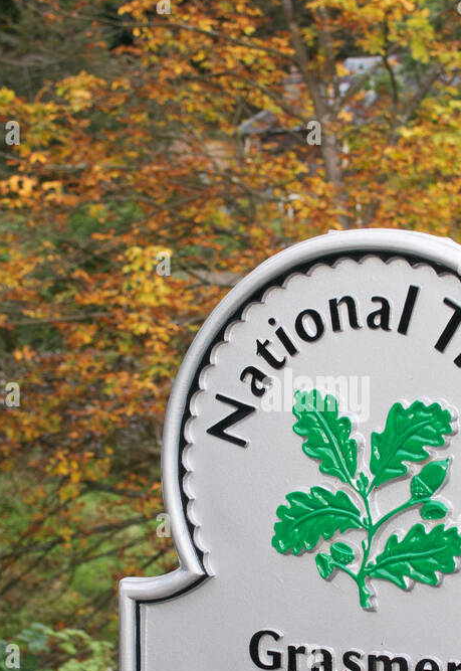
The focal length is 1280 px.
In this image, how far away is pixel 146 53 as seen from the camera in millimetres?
8565

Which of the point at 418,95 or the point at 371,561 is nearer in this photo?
the point at 371,561

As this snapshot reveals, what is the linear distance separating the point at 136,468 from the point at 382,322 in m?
6.79

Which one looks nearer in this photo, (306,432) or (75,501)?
(306,432)

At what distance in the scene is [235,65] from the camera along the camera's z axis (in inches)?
318

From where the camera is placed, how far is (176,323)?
735cm

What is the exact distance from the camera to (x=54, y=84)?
988 centimetres

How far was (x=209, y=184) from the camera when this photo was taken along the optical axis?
27.1 feet

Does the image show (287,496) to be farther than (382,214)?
No

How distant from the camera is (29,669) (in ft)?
19.0

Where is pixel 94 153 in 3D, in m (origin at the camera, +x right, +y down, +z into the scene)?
(-0.83, -1.11, 8.03)

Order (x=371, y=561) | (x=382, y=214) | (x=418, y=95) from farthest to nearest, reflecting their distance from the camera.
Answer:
(x=418, y=95) → (x=382, y=214) → (x=371, y=561)

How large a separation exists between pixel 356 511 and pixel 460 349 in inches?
14.4

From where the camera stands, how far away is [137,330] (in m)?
7.00

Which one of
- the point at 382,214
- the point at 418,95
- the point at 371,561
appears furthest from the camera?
the point at 418,95

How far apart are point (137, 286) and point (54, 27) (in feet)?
20.8

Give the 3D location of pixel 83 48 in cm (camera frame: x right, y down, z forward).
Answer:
(-102, -200, 925)

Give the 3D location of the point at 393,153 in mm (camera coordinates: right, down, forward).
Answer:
(899, -1000, 7104)

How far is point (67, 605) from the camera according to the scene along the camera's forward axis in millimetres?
8672

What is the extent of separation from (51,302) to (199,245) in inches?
38.6

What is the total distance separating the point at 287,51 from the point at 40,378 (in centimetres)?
247

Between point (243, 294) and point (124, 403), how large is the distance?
192 inches

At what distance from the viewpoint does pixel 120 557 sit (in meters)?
7.71
